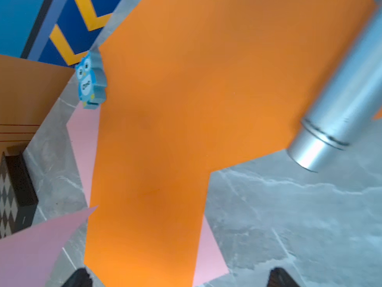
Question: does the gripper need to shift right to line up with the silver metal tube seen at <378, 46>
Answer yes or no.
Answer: yes

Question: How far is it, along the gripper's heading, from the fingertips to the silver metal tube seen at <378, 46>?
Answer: 8.1 cm

